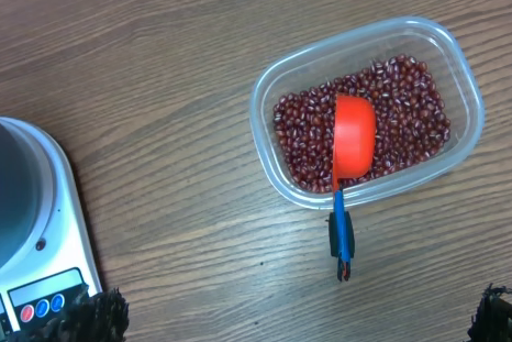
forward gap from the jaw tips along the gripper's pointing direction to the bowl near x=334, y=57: 21.4 centimeters
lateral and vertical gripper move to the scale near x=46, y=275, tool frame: 22.3 centimeters left, then 13.0 centimeters down
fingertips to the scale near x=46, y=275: 31.0 centimeters
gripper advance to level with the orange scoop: 17.2 centimeters
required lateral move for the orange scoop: right
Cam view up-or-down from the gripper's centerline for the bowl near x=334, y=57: up
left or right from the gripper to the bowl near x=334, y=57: right
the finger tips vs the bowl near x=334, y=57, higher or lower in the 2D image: lower
